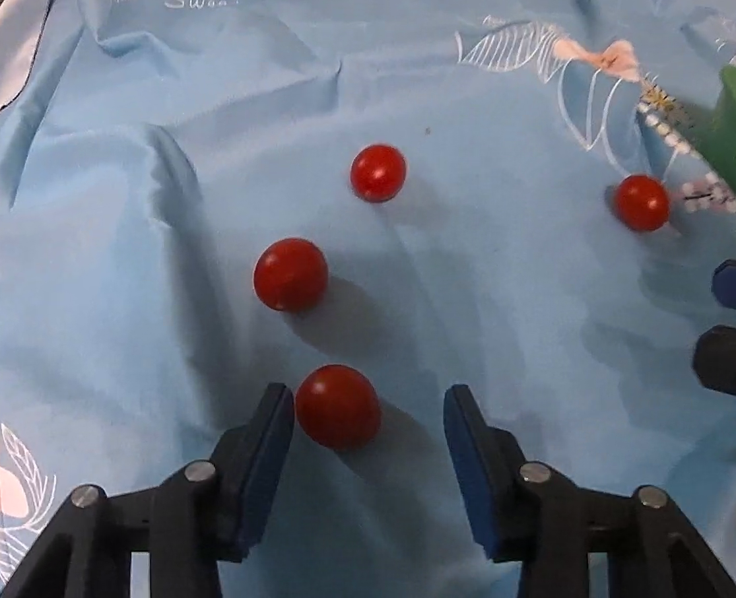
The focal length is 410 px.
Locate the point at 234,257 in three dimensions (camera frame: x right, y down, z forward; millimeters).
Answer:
(-60, -19, 174)

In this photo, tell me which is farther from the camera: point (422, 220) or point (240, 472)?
point (422, 220)

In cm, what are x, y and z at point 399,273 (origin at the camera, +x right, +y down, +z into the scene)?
(1.3, -1.1, 17.2)

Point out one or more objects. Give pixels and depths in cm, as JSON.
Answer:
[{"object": "blue cloth", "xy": [177, 192], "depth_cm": 17.3}]

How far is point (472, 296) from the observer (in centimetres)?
16.7

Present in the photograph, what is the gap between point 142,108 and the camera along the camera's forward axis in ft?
0.716

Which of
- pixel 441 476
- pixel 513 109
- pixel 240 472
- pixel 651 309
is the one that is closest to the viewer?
pixel 240 472

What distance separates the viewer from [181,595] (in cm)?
4.5

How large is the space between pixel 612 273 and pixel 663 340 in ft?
0.138

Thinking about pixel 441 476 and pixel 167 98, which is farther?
pixel 167 98

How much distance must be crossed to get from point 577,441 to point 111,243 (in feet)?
0.707

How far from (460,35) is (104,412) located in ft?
0.947

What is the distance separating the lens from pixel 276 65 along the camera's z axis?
0.197 metres

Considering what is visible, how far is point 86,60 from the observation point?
10.36 inches

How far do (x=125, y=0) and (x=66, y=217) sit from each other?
29.4cm

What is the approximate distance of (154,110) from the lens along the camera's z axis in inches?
8.33

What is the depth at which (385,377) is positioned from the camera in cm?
15.0

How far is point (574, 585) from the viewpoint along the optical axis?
45 mm
